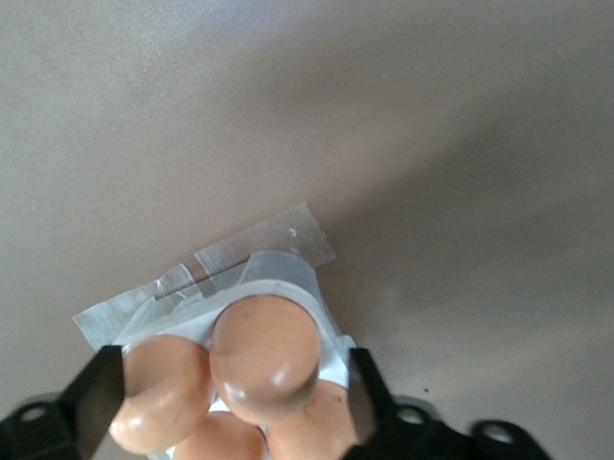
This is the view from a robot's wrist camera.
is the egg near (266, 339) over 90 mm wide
no

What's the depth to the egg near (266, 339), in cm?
14.3 cm

